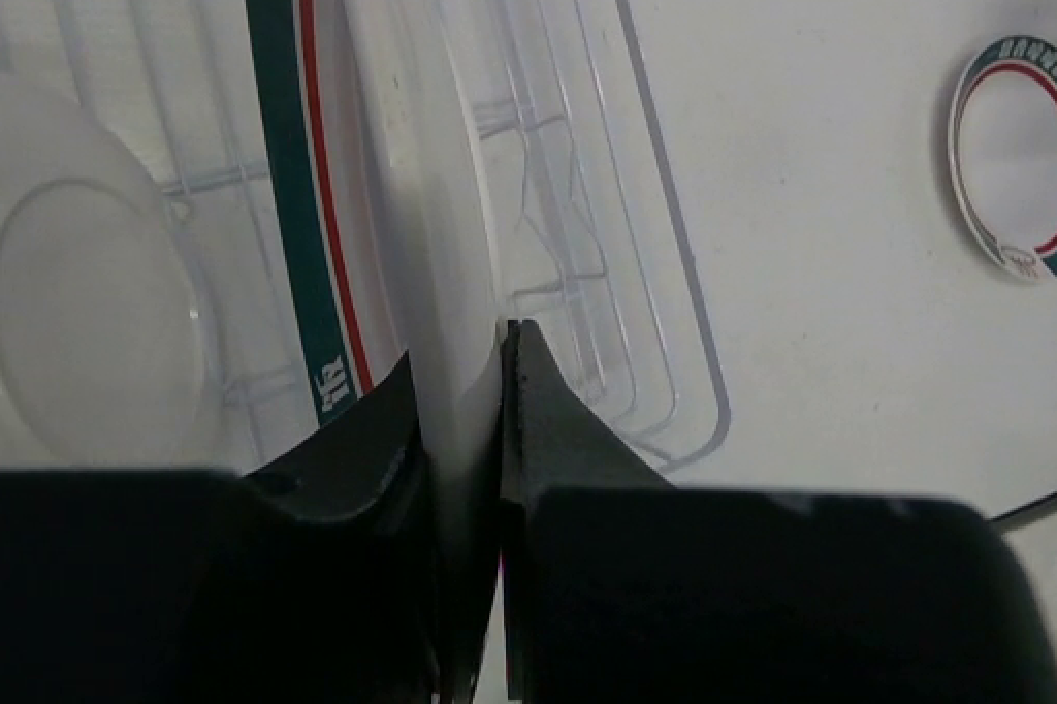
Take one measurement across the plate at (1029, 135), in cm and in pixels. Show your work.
Actual size ≈ 19.6 cm
Edge pixels: (1010, 37), (1050, 277)
Size in pixels = sqrt((1050 - 1010)^2 + (277 - 37)^2) = 243 px
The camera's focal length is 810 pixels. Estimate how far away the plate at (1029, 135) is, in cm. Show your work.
Distance from the camera = focal length * actual size / size in pixels = 810 * 19.6 / 243 = 65.3 cm
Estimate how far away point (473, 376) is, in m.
0.11
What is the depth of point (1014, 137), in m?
0.65
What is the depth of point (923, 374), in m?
0.60
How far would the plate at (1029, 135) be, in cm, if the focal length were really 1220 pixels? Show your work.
Distance from the camera = focal length * actual size / size in pixels = 1220 * 19.6 / 243 = 98.4 cm
